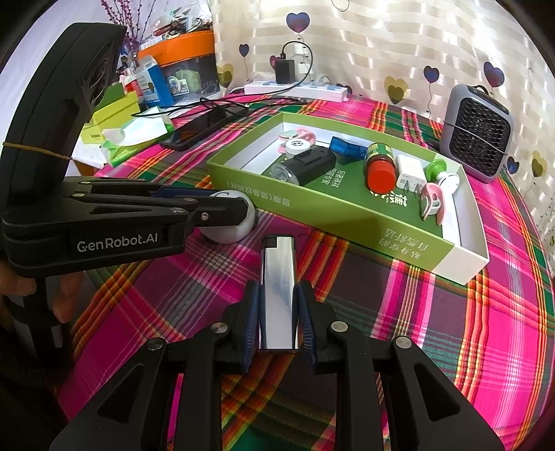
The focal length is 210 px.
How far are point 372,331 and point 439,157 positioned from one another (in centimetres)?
20.8

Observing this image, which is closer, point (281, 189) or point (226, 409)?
point (226, 409)

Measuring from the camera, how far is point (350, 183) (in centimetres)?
19.6

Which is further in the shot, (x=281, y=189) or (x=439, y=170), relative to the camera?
(x=439, y=170)

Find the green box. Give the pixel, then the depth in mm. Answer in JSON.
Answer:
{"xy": [312, 212], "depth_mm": 151}

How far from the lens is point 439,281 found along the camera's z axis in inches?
4.87

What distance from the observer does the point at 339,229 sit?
14.9 cm

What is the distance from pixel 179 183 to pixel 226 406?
0.704ft

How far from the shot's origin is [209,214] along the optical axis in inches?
4.65

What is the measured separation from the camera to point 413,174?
0.175 meters

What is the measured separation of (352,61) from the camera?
374 millimetres

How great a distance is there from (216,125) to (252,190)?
0.209 m

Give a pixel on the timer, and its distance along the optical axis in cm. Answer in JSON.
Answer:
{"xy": [229, 229], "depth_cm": 14.6}

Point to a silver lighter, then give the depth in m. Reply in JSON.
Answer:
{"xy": [279, 278], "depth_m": 0.124}

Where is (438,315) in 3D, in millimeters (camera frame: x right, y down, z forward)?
(113, 57, 108)

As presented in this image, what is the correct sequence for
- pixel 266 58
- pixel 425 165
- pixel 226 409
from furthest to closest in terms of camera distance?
pixel 266 58
pixel 425 165
pixel 226 409

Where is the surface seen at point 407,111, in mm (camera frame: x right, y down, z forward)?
(321, -295, 387)

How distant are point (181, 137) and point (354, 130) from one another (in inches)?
9.86

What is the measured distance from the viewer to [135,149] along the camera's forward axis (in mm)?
283

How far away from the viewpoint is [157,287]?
137 mm
